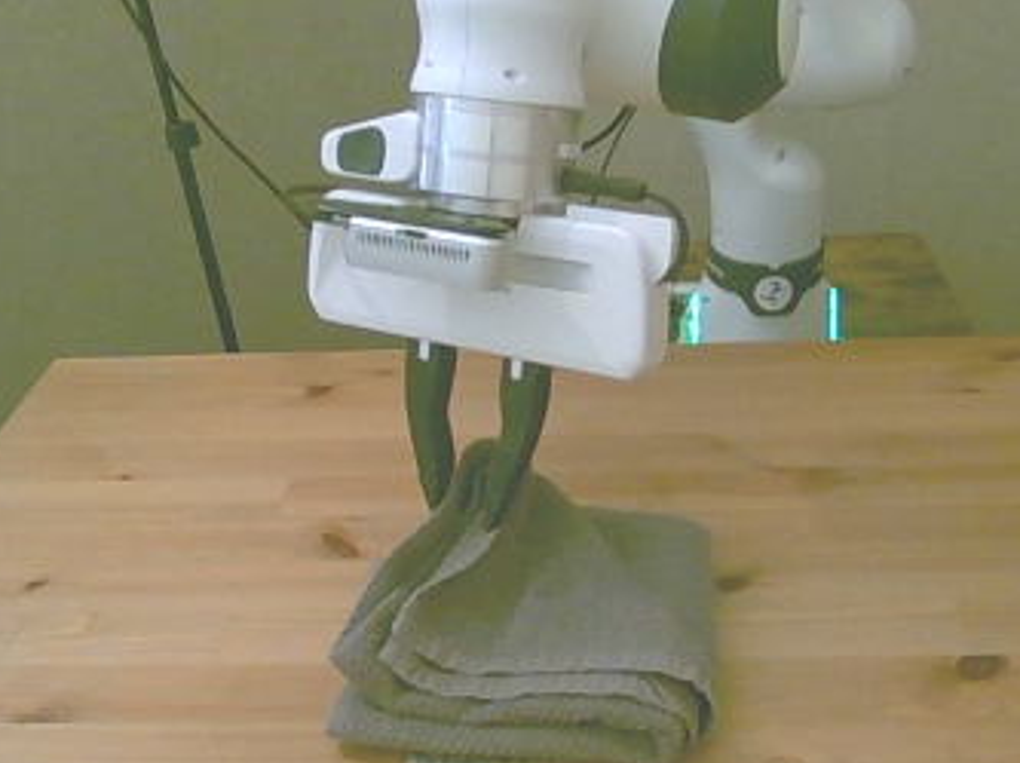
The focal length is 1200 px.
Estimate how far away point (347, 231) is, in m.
0.638
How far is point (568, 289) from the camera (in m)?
0.590
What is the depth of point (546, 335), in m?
0.599
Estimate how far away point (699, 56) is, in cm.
60.3
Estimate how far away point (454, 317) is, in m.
0.619
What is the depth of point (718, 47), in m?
0.598
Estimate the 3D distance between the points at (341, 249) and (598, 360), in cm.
15.7
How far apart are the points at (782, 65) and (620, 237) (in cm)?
13.9
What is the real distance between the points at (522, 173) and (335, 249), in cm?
12.4
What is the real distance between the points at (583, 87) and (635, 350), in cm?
16.2
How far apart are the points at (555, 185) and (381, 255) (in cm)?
10.4
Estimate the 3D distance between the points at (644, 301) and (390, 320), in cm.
14.2
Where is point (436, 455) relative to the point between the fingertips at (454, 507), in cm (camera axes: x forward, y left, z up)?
-1.3, 0.9, 2.9
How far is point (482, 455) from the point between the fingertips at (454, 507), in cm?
4.4
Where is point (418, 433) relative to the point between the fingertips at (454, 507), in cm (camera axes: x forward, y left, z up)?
-1.4, 1.8, 4.1
